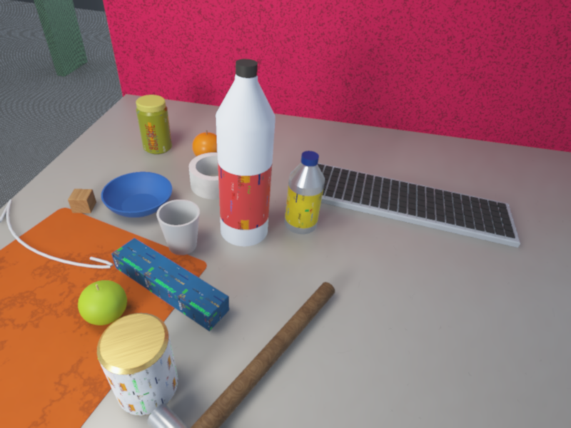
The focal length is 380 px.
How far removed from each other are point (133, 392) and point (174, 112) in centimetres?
80.7

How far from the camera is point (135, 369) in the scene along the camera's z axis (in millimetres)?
393

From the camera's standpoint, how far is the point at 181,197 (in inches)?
30.64

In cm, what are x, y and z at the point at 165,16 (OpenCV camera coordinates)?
(-30.4, -49.8, 96.4)

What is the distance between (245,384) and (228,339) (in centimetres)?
8.4

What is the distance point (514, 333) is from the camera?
23.33 inches

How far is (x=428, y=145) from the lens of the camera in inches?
40.50

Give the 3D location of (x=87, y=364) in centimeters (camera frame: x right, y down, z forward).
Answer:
(-25.9, 19.8, 50.0)

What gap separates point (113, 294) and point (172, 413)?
0.18 metres

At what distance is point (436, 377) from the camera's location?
527 mm

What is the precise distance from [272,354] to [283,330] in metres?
0.04

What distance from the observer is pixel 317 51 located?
973mm

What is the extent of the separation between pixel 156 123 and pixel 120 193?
0.602 feet

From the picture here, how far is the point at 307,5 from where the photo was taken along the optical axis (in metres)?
0.91

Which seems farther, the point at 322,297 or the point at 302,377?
the point at 322,297

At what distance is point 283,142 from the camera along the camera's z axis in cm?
97.8

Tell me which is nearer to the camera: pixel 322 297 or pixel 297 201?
pixel 322 297

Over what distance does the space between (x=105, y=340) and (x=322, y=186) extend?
1.348 ft

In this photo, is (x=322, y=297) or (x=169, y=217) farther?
(x=169, y=217)

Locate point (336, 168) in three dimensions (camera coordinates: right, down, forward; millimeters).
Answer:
(117, -104, 874)

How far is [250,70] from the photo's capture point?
0.51 metres
